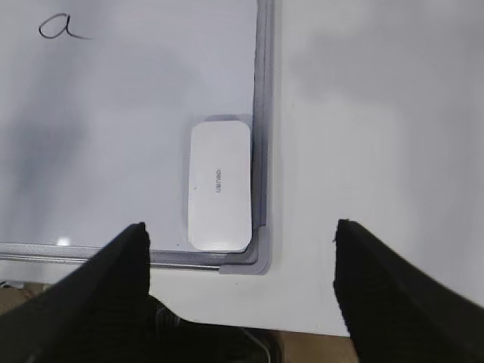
approach-axis distance from the fingertips to the eraser at (221, 185)	24.1 centimetres.
required lateral move for the eraser at (221, 185)	Left.
